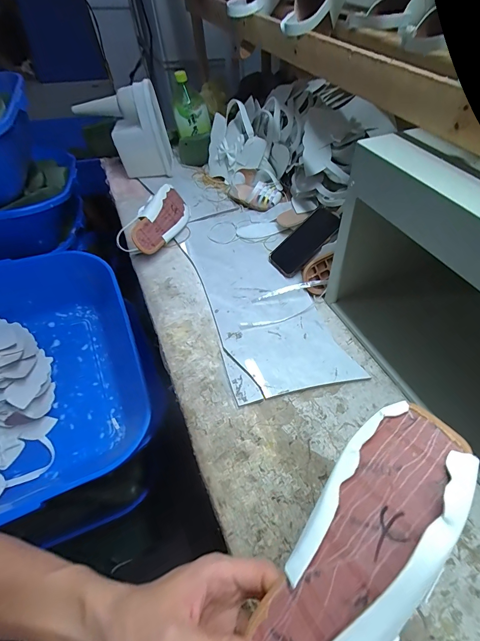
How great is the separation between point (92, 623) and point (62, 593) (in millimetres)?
40

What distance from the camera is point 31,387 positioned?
79.4 cm

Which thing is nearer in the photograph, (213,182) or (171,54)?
(213,182)

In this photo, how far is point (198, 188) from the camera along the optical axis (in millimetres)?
798

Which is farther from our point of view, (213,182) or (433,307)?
(213,182)

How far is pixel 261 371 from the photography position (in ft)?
1.541

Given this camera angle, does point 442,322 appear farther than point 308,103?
No

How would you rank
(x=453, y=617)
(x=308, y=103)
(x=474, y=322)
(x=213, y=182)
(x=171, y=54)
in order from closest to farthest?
(x=453, y=617) → (x=474, y=322) → (x=308, y=103) → (x=213, y=182) → (x=171, y=54)

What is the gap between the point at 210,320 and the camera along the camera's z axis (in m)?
0.545

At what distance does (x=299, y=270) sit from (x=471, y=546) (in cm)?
46.2

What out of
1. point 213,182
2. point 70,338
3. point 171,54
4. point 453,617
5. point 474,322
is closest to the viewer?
point 453,617

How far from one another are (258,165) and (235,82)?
0.356m

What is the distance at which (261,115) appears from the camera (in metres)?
0.703

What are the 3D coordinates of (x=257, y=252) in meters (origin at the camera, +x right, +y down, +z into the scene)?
(0.041, -0.141, 0.634)

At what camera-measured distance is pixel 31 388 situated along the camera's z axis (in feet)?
2.601

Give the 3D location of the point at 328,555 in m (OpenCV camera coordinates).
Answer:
(0.060, 0.158, 0.200)

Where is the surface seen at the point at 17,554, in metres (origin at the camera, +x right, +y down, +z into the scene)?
(-0.189, 0.201, 0.290)

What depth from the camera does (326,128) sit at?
59.3 cm

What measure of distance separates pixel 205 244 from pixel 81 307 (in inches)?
19.50

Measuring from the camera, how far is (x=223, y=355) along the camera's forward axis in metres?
0.494

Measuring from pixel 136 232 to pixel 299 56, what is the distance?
395mm

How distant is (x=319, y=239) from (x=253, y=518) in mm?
458

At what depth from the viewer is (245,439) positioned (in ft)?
1.350
